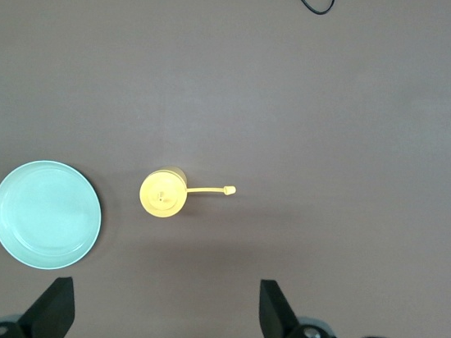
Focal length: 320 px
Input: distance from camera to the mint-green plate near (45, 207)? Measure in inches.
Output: ~23.1 in
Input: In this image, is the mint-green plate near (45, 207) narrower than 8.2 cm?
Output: no
